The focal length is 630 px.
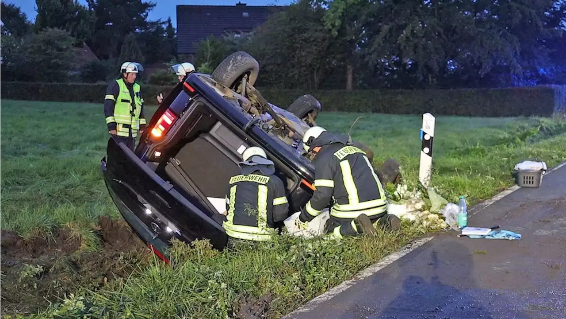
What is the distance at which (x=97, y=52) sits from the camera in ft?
176

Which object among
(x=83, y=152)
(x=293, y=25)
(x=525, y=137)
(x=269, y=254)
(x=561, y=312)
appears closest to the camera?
(x=561, y=312)

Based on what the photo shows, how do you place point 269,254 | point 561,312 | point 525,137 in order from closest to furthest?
point 561,312 < point 269,254 < point 525,137

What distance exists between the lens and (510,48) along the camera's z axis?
31.4m

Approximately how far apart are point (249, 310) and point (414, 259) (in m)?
1.74

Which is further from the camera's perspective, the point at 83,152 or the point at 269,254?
the point at 83,152

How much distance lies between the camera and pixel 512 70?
32.1 meters

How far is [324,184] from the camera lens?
491 centimetres

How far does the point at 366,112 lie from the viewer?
102 ft

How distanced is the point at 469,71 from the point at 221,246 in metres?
31.0

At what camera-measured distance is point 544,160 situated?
10836mm

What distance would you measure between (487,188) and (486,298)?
4.04m

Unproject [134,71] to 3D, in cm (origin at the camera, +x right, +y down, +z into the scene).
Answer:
(-184, -109, 778)

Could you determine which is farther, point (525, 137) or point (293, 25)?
point (293, 25)

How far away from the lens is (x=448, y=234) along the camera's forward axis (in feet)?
18.4

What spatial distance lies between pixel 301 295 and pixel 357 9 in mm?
31827

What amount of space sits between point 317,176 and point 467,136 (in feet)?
36.6

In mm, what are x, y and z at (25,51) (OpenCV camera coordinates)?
(-15257, -6389, 37250)

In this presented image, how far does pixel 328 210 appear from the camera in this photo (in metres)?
5.43

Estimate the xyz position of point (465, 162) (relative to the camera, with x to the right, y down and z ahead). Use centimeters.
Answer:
(297, 5, 1019)

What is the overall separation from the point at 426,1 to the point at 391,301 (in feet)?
101

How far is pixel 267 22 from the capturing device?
1378 inches

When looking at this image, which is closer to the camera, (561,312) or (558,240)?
(561,312)
